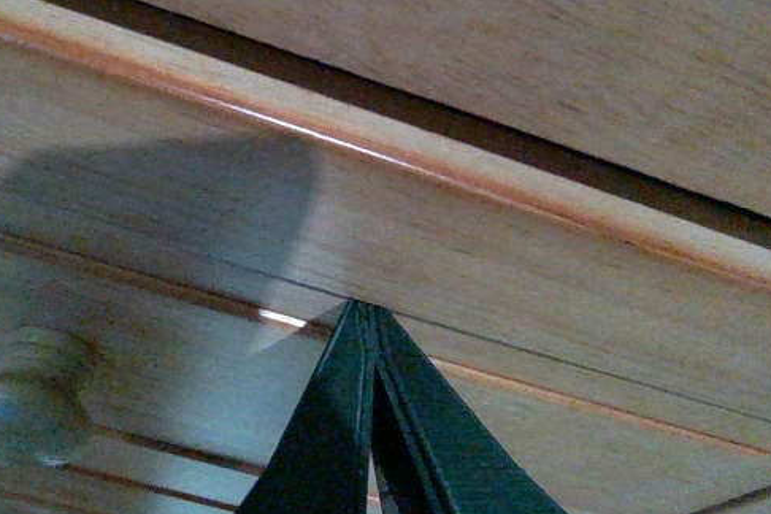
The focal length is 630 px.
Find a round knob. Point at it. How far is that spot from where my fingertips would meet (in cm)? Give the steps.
Where the fingertips would meet: pixel (359, 325), depth ≈ 10.0 cm
Round knob: pixel (21, 414), depth ≈ 10.3 cm
Ahead = object depth − fingertip depth = 10.3 − 10.0 = 0.3 cm
Right of the fingertips ≈ -5.5 cm
Down from the fingertips ≈ 1.5 cm
Distance = √(ahead² + right² + down²) = √(0.3² + (-5.5)² + 1.5²) = 5.7 cm
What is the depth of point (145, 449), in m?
0.144
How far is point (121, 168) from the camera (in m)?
0.076
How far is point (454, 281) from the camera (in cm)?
8.7
